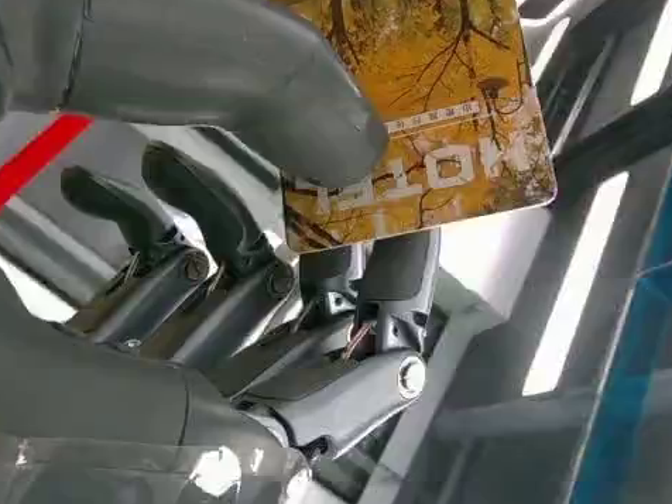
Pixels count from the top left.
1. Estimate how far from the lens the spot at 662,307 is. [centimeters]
It's about 242.6 cm away.
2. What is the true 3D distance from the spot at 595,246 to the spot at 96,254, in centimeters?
249.0 cm
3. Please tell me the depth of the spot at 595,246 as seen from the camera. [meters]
I'd estimate 3.006 m.
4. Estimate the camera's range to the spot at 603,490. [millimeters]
2038 mm, roughly.
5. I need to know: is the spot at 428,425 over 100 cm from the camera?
yes
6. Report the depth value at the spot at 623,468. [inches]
The spot at 623,468 sits about 82.9 in away.
